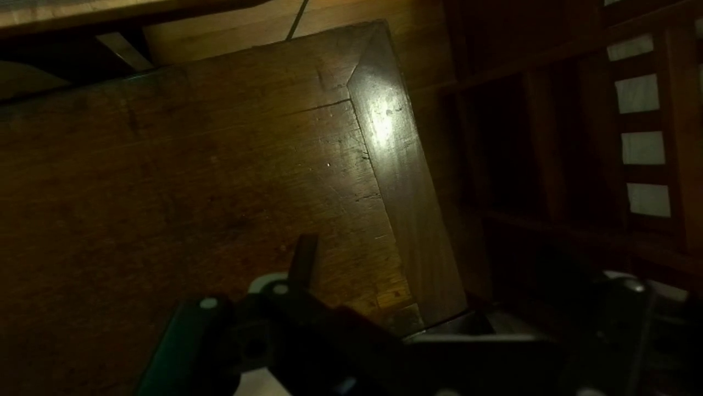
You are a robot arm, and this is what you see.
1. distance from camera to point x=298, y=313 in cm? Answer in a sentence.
It's 10.5 cm away.
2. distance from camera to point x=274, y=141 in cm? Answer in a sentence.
It's 40.5 cm away.
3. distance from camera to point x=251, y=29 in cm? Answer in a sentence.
It's 112.2 cm away.
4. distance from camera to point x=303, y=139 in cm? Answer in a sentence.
It's 41.2 cm away.
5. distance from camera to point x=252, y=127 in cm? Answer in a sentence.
It's 40.1 cm away.
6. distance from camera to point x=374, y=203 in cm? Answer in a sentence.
It's 42.9 cm away.
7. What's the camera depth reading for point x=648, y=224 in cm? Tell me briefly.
About 79.9 cm from the camera.
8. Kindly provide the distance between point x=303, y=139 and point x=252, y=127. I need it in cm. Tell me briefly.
Straight line: 5.2 cm.
